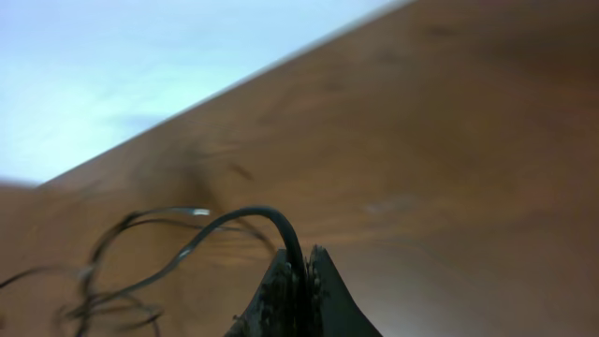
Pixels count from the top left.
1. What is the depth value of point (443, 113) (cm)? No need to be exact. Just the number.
41
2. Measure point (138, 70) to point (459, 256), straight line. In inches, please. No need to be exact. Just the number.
23
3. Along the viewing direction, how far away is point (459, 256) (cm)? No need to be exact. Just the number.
37
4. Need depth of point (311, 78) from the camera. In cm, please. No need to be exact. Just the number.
53
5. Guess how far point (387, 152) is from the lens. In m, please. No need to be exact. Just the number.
0.44
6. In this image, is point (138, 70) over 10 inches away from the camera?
Yes
